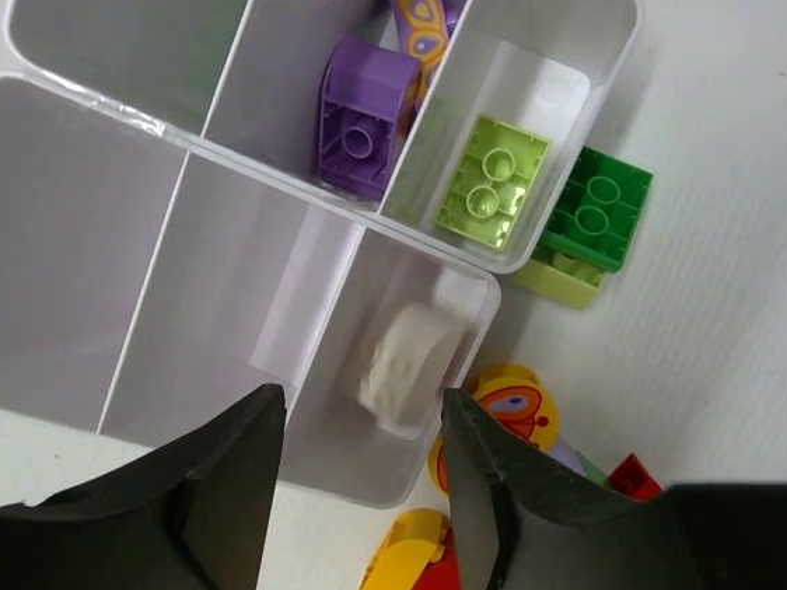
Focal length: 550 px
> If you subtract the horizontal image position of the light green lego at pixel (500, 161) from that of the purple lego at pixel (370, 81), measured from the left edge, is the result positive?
no
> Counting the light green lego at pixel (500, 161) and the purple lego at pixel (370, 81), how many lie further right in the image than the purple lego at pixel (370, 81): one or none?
one
